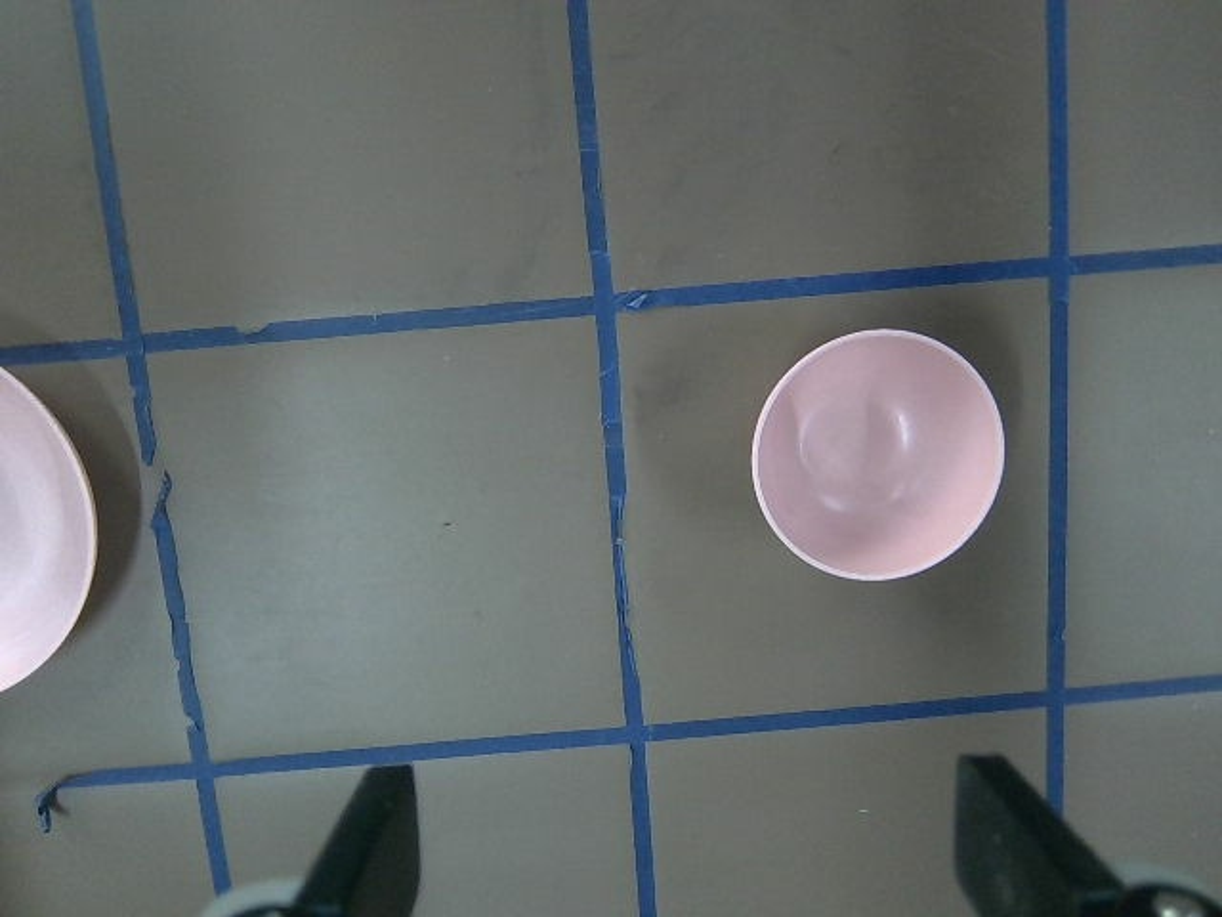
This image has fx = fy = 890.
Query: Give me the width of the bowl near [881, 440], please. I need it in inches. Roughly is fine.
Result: The bowl near [881, 440]: about 5 in.
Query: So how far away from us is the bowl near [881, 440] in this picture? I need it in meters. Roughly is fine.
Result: That's 0.47 m.
